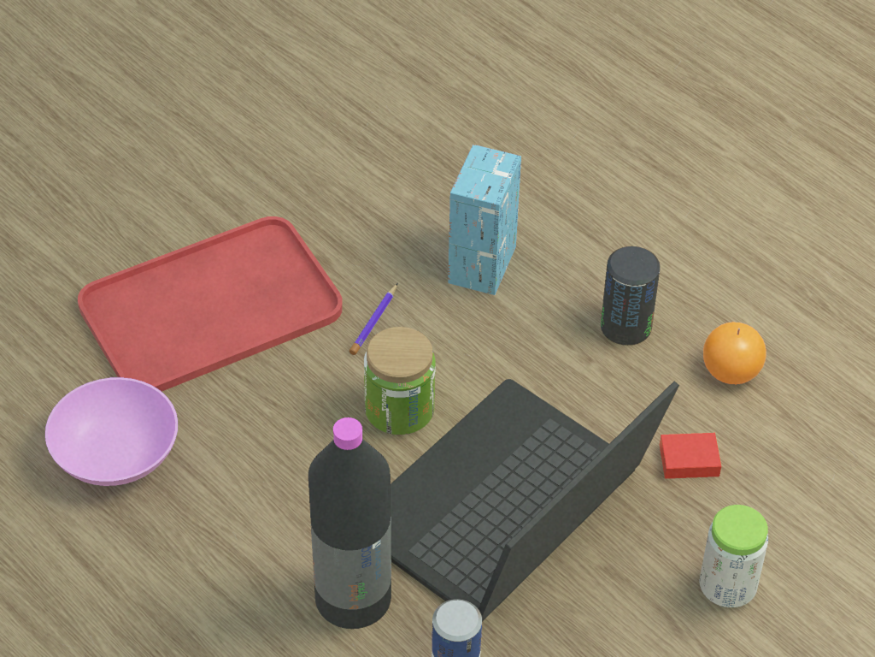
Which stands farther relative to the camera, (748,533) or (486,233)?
(486,233)

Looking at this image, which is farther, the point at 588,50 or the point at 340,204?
the point at 588,50

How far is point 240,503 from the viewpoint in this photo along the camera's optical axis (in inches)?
97.18

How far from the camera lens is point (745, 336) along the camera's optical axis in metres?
2.557

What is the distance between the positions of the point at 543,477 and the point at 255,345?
412 mm

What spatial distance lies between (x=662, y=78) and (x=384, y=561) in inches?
39.21

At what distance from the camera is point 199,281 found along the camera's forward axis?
2.698m

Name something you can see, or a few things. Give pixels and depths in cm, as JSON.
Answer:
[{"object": "can", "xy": [630, 295], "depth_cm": 256.3}, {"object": "laptop", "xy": [506, 489], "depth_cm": 247.0}]

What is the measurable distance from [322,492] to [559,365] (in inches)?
20.79

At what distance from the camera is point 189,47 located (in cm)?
300.4

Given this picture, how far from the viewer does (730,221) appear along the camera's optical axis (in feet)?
9.139

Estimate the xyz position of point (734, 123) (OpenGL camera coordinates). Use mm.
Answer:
(418, 288, -2912)

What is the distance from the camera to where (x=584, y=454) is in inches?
98.73

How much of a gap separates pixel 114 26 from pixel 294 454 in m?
0.843

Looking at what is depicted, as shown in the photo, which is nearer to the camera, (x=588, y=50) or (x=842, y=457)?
(x=842, y=457)

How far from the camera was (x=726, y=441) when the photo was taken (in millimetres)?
2539

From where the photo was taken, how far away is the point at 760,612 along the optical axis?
2376 mm

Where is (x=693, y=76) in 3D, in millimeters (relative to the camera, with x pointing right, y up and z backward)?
(368, 362, -2976)
